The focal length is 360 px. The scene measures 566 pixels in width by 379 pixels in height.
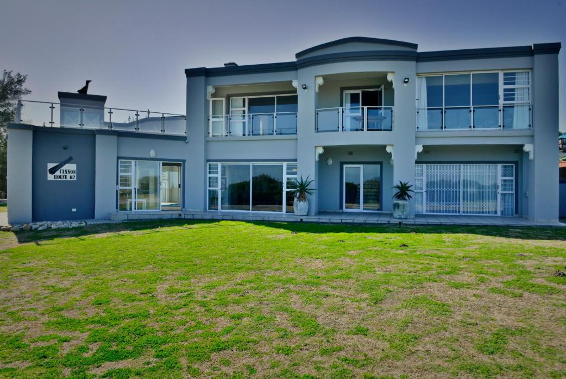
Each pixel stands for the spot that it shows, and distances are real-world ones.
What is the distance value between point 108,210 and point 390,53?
562 inches

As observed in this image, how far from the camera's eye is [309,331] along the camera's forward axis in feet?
14.5

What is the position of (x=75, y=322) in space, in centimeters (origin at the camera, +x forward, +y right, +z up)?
(471, -274, -175)

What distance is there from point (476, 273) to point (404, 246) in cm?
248

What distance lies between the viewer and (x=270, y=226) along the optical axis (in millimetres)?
13648

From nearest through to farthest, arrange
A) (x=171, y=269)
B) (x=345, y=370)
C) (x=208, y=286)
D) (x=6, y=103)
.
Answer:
(x=345, y=370) → (x=208, y=286) → (x=171, y=269) → (x=6, y=103)

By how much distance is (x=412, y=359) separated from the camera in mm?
3729

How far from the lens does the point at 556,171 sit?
14.0 metres

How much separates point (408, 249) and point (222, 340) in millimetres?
6012

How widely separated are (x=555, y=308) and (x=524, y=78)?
1307 centimetres

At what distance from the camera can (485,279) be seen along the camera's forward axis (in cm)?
636

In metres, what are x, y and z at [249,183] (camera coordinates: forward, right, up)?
(17.47, -1.67, 0.27)

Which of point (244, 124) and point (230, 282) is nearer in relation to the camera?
point (230, 282)

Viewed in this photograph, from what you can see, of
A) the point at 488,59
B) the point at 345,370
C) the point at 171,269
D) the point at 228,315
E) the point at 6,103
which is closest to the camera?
the point at 345,370

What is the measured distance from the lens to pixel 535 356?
3746 mm

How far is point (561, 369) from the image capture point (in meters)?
3.48

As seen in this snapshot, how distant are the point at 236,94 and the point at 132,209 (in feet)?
25.6

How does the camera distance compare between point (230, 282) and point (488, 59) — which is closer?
point (230, 282)

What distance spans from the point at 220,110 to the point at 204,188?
4323mm

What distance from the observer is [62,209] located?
1561 centimetres

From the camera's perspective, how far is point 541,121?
14.2 m

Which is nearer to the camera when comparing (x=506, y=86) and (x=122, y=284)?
(x=122, y=284)

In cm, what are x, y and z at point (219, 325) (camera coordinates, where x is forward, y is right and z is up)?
(459, -82, -175)
